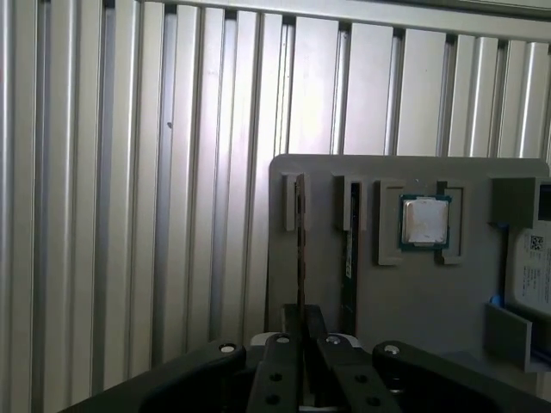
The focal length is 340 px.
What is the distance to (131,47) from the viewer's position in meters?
0.22

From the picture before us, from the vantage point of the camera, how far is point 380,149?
24.1 cm

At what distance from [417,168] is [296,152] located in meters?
0.09

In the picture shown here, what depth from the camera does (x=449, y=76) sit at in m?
0.24

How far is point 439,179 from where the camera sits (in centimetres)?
23.9

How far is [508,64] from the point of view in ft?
0.81

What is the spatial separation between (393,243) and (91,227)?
0.673 ft

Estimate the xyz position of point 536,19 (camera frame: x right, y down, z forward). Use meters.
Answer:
(0.192, -0.141, 0.249)

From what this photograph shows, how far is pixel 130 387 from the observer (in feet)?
0.27

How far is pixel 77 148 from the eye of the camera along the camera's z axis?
0.23 m

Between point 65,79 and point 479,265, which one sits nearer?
point 65,79

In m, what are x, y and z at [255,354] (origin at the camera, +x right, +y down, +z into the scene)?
(-0.007, 0.047, 0.110)

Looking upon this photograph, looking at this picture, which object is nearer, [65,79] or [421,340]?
[65,79]

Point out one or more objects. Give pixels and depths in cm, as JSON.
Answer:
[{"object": "grey holder", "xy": [413, 301], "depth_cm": 24.4}, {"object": "ram", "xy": [352, 249], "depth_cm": 22.3}]

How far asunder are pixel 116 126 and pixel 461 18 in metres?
0.25

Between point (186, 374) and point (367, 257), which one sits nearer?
point (186, 374)

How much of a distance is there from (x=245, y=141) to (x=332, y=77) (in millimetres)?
76

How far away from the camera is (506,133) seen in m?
0.25
